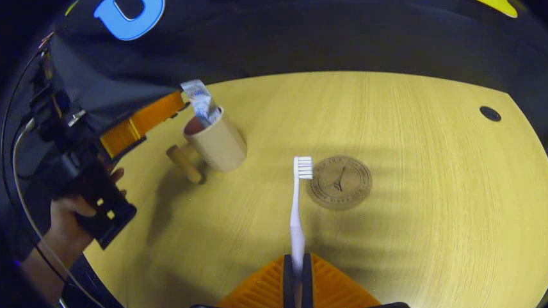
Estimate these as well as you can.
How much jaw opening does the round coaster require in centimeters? Looks like 8.9 cm.
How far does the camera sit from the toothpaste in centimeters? About 26.5 cm from the camera.
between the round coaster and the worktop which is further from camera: The round coaster is further.
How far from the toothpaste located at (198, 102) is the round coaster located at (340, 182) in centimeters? About 24.4 cm apart.
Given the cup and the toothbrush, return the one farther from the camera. The cup is the farther one.
